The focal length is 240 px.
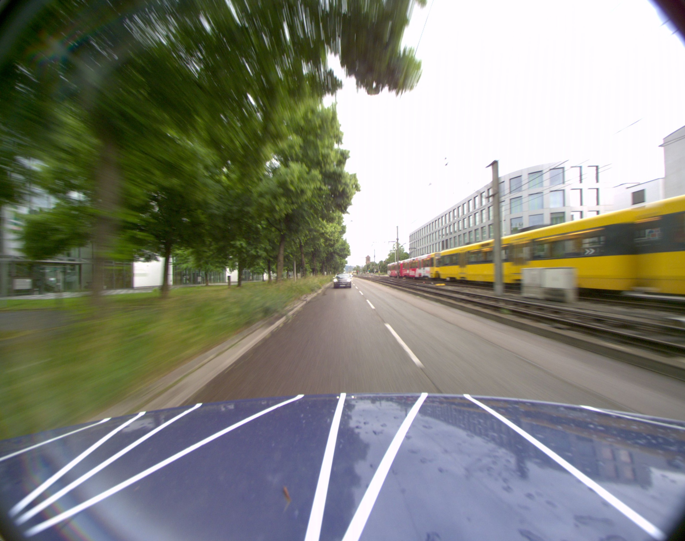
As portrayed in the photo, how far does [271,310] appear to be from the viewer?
6133 mm

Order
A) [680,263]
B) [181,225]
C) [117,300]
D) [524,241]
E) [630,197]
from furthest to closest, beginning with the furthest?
[630,197]
[117,300]
[524,241]
[181,225]
[680,263]

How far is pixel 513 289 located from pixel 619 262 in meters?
6.90

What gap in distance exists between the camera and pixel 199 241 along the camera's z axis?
581 inches

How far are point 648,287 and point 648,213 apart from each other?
8.01 feet

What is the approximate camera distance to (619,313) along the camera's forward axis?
796cm

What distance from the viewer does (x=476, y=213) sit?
52.1m

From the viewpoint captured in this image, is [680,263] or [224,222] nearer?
[680,263]

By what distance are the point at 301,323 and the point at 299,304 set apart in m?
4.13

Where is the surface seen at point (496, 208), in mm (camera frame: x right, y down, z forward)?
(8145, -3462, 12873)

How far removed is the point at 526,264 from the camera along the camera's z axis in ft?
44.5

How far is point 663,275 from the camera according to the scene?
776cm

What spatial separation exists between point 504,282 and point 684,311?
807 centimetres

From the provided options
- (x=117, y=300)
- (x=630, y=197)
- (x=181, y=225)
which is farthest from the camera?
(x=630, y=197)

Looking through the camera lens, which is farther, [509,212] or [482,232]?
[482,232]

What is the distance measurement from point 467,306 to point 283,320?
739 cm

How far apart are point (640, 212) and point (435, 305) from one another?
7377 millimetres

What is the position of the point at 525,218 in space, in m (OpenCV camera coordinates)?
(30.46, -9.20, 40.31)

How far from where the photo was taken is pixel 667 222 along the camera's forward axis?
304 inches

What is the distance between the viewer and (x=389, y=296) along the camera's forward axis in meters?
15.1

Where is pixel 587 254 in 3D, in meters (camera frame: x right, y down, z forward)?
(10.16, -0.77, 10.05)

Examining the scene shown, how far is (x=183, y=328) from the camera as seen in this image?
452cm
